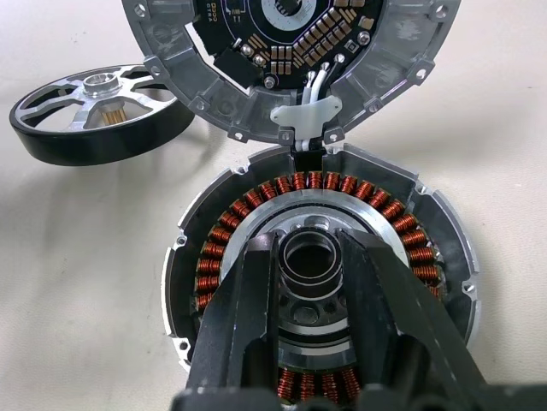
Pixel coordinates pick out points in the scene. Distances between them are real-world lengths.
Query: Can you estimate how far the point at (x=254, y=82) is from the point at (x=62, y=310)? Reply in plain English.
Result: That's roughly 4.4 inches.
Query: Can you estimate how far the point at (x=152, y=338) is from the point at (x=364, y=217)? Reply in plain English.
Result: That's roughly 3.3 inches.
Query: Can you estimate how far the point at (x=78, y=293) is from the point at (x=118, y=374)? Reply in plain English.
Result: That's roughly 1.5 inches.
Query: Between the point at (x=118, y=374) and the point at (x=108, y=160), what's closest to the camera? Reply in plain English.
Result: The point at (x=118, y=374) is closest.
